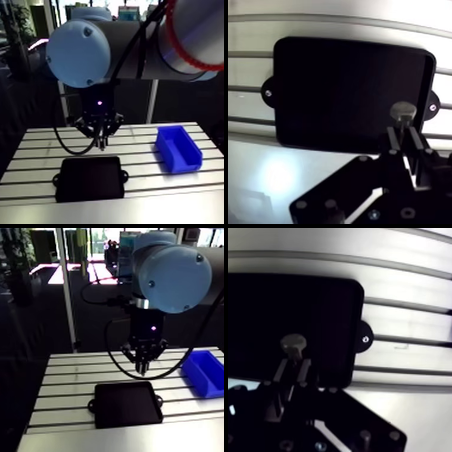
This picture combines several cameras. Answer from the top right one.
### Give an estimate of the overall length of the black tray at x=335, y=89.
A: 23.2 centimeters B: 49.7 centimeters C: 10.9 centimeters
A

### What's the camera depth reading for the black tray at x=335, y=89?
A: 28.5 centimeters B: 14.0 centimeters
A

